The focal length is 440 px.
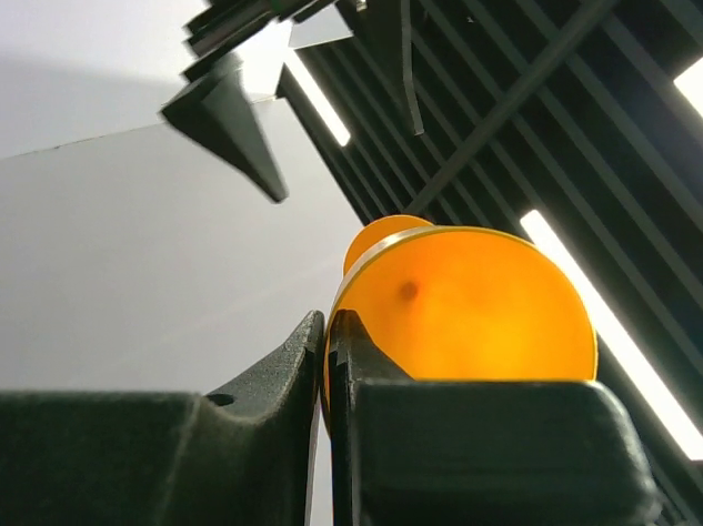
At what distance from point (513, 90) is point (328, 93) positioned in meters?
1.312

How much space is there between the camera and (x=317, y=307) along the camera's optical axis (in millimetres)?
809

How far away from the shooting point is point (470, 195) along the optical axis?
2068mm

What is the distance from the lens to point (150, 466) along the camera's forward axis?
3.0 centimetres

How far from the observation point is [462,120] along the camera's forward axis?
1975 mm

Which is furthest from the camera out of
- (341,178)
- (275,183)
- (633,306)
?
(341,178)

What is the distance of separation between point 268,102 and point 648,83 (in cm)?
123.2

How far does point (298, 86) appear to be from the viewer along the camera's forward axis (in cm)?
283.7

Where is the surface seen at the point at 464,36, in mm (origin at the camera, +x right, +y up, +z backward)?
(466, 934, -1788)

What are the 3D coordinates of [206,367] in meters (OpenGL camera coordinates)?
(-0.233, -0.168, -0.697)

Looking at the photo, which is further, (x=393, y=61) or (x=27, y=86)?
(x=27, y=86)

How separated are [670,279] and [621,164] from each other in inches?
17.23

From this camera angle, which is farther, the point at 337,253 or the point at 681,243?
the point at 681,243

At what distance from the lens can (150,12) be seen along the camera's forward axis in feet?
2.066

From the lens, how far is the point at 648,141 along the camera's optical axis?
55.37 inches

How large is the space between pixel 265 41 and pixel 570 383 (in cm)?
89.1

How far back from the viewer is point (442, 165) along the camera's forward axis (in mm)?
2108

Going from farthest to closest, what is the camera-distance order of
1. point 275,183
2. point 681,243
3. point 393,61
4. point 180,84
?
point 681,243, point 180,84, point 275,183, point 393,61

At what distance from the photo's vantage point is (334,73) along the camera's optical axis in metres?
2.536

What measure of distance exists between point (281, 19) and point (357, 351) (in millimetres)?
171

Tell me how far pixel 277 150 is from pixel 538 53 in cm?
123.7

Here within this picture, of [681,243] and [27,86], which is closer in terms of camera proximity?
[27,86]

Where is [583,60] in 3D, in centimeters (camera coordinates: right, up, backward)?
(79.3, 69.2, -147.9)
